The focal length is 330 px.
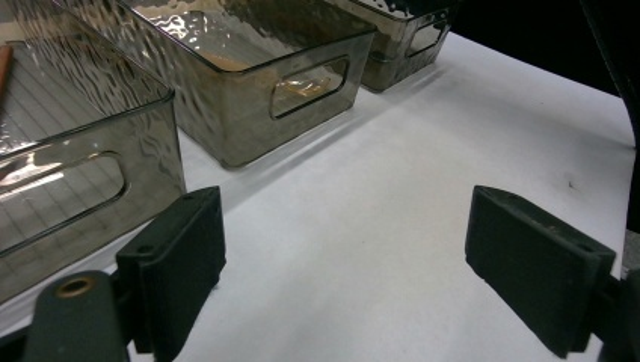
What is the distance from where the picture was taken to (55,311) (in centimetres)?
5.4

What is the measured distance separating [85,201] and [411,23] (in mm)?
298

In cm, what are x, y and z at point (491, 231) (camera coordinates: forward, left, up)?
(8.7, -4.6, -1.3)

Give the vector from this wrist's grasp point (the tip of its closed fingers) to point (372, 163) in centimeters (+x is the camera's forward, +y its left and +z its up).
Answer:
(15.3, -3.3, 2.2)

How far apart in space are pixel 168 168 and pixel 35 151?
0.207 ft

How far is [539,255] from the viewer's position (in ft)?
0.24

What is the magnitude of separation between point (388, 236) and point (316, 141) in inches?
4.04

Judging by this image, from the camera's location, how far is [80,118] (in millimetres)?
241

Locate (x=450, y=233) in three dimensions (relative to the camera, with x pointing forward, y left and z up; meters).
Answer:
(0.228, -0.091, -0.036)

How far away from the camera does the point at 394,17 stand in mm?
299

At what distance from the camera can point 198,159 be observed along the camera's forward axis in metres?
0.24

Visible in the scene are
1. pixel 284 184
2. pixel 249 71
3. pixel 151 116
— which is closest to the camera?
pixel 151 116

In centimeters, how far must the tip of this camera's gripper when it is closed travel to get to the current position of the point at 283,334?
8.9

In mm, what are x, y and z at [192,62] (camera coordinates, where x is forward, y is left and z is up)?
(192, 75, 70)

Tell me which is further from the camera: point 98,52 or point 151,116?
point 98,52

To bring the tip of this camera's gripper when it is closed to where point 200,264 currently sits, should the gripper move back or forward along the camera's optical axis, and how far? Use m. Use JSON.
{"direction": "back", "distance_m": 0.033}

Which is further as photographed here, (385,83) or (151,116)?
(385,83)

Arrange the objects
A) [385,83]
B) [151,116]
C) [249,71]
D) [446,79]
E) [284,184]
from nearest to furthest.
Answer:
[151,116] → [249,71] → [284,184] → [385,83] → [446,79]

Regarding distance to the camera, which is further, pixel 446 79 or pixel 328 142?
pixel 446 79

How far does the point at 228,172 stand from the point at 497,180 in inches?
8.75

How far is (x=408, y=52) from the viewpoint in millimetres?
342

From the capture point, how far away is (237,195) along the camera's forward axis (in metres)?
0.22

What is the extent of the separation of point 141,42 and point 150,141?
0.369ft

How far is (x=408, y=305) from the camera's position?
0.606 ft

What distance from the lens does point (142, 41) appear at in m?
0.23

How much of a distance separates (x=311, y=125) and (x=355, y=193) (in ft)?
0.24

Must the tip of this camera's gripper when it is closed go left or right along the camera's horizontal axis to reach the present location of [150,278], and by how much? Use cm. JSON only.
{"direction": "left", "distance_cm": 4.2}
